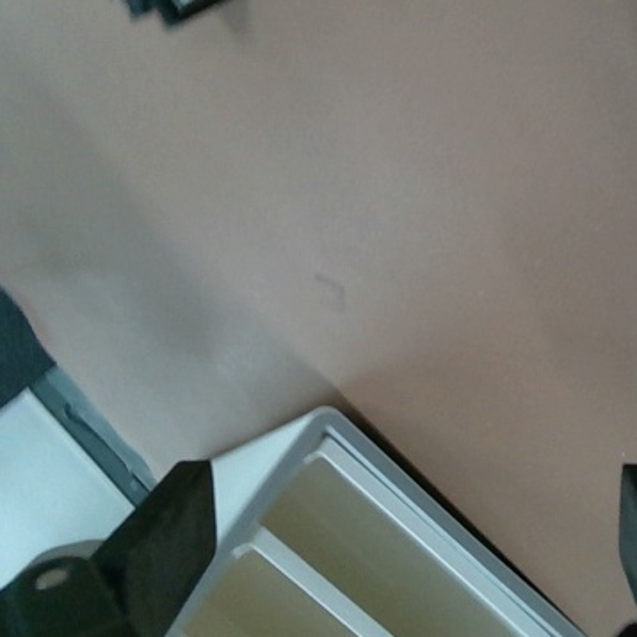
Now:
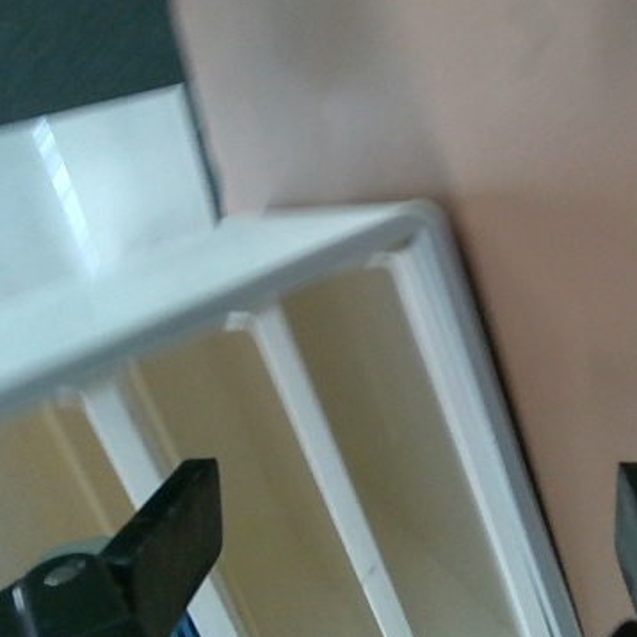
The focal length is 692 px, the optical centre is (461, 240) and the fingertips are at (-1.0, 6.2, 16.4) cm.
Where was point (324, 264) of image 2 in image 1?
[279, 479]
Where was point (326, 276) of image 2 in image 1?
[284, 488]
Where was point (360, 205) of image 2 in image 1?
[278, 428]
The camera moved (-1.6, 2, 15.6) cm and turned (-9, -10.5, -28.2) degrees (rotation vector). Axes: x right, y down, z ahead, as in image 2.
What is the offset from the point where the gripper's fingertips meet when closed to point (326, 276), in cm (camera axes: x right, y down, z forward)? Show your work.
In image 1: (284, 488)
Lens distortion: small, but the parallax is too slight for a reliable depth
Estimated depth ≈ 29.6 cm
Right of the camera = (x − centre x) × depth ÷ focal length = (326 − 461) × 29.6 ÷ 692 = -5.8 cm
Down from the camera = (y − centre y) × depth ÷ focal length = (276 − 240) × 29.6 ÷ 692 = 1.5 cm
Offset = (right, down, depth) − fingertips = (-5.8, 1.5, 29.6) − (-1.0, 6.2, 16.4) = (-4.8, -4.7, 13.2) cm
Between the fingers? no
